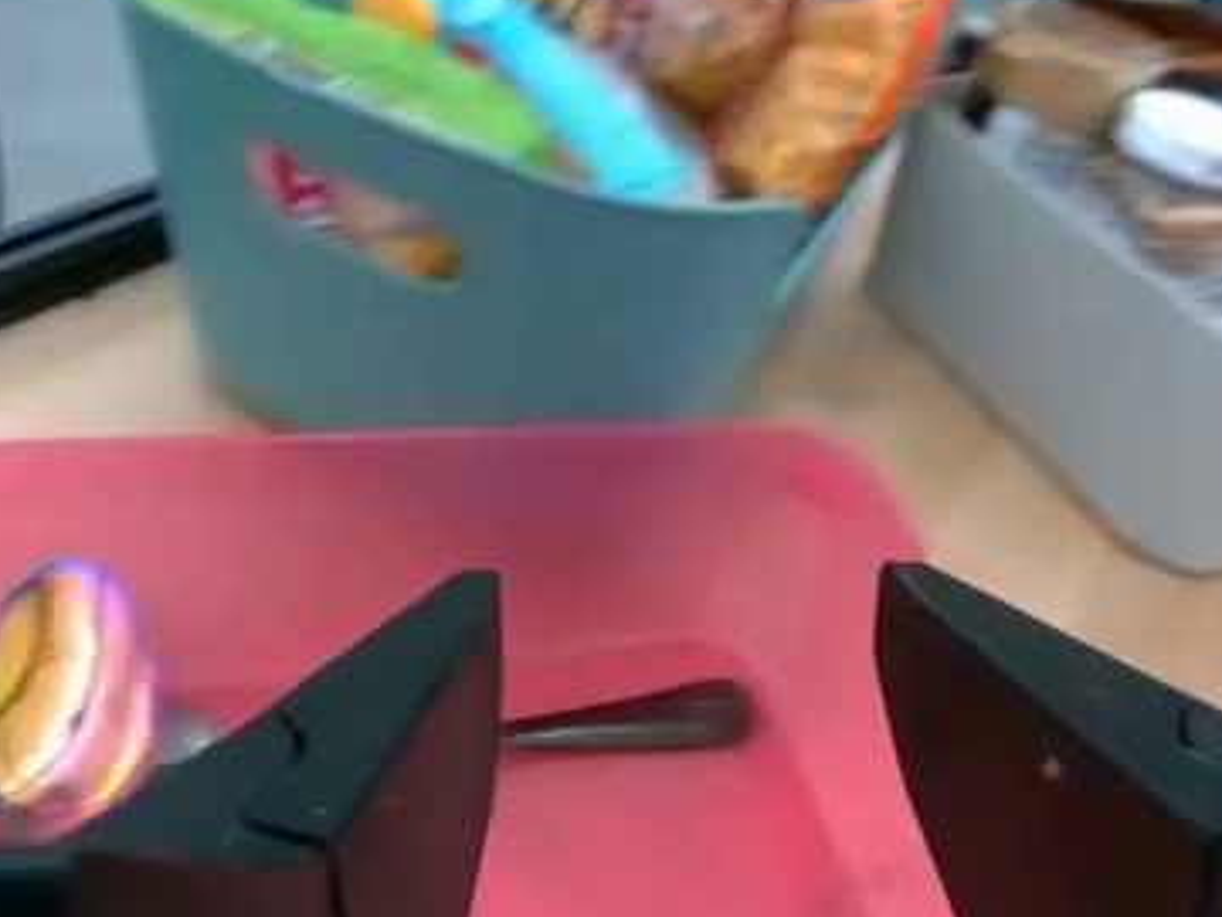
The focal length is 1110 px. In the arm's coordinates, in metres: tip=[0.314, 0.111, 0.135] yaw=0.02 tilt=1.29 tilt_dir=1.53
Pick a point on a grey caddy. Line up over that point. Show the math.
Grey caddy: pixel (1186, 368)
Where the gripper would land: below the image
Gap right in the image ≈ 0.182 m
Gap up in the image ≈ 0.186 m
Image right, in the arm's axes = (cos(yaw), sin(yaw)) = (cos(0.02), sin(0.02)) = (1.000, 0.020)
Image up, in the arm's axes = (-sin(yaw), cos(yaw)) = (-0.020, 1.000)
Move = gap right · image right + gap up · image up = 0.182 · (1.000, 0.020) + 0.186 · (-0.020, 1.000) = (0.178, 0.190) m
New position = tip + move = (0.314, 0.111) + (0.178, 0.190) = (0.492, 0.301) m
Length of the move = √(0.178² + 0.190²) = 0.260 m
Lined up before moving (within 0.02 m)? 0.260 ≥ 0.02, so no
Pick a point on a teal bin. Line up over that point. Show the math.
Teal bin: pixel (500, 263)
Where the gripper would land: below the image
Gap right in the image ≈ -0.019 m
Gap up in the image ≈ 0.127 m
Image right, in the arm's axes = (cos(yaw), sin(yaw)) = (cos(0.02), sin(0.02)) = (1.000, 0.020)
Image up, in the arm's axes = (-sin(yaw), cos(yaw)) = (-0.020, 1.000)
Move = gap right · image right + gap up · image up = -0.019 · (1.000, 0.020) + 0.127 · (-0.020, 1.000) = (-0.022, 0.127) m
New position = tip + move = (0.314, 0.111) + (-0.022, 0.127) = (0.292, 0.238) m
Length of the move = √((-0.022)² + 0.127²) = 0.129 m
Lined up before moving (within 0.02 m)? 0.129 ≥ 0.02, so no
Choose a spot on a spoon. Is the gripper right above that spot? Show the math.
Spoon: pixel (656, 721)
Where the gripper would land: below the image
Gap right in the image ≈ 0.038 m
Gap up in the image ≈ 0.092 m
Image right, in the arm's axes = (cos(yaw), sin(yaw)) = (cos(0.02), sin(0.02)) = (1.000, 0.020)
Image up, in the arm's axes = (-sin(yaw), cos(yaw)) = (-0.020, 1.000)
Move = gap right · image right + gap up · image up = 0.038 · (1.000, 0.020) + 0.092 · (-0.020, 1.000) = (0.036, 0.093) m
New position = tip + move = (0.314, 0.111) + (0.036, 0.093) = (0.350, 0.204) m
Length of the move = √(0.036² + 0.093²) = 0.100 m
Lined up (within 0.02 m)? 0.100 ≥ 0.02, so no
